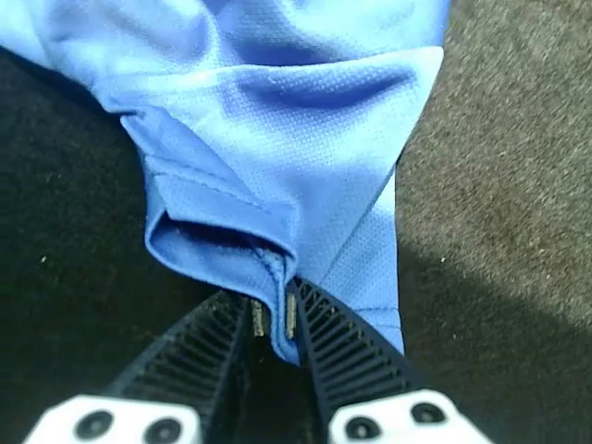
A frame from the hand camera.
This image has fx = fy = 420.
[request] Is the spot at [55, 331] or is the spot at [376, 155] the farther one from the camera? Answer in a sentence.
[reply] Of the spot at [55, 331] and the spot at [376, 155], the one farther from the camera is the spot at [55, 331].
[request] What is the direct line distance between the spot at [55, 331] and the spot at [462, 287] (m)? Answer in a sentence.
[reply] A string stretched from the spot at [55, 331] to the spot at [462, 287] would measure 0.164 meters.
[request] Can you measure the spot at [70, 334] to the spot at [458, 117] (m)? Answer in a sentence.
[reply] The segment joining the spot at [70, 334] and the spot at [458, 117] has a length of 0.173 meters.
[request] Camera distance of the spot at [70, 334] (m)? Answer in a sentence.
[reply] The camera is separated from the spot at [70, 334] by 0.166 meters.
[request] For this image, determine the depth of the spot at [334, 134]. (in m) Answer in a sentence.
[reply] Seen from the camera, the spot at [334, 134] lies at a depth of 0.143 meters.
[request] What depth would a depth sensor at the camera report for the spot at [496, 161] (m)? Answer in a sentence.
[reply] Judging by eye, the spot at [496, 161] is 0.165 meters from the camera.
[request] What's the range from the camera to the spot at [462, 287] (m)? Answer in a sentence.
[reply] In camera coordinates, the spot at [462, 287] has a depth of 0.174 meters.
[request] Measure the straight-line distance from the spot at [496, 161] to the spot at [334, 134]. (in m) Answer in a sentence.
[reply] The distance separating the spot at [496, 161] and the spot at [334, 134] is roughly 0.069 meters.
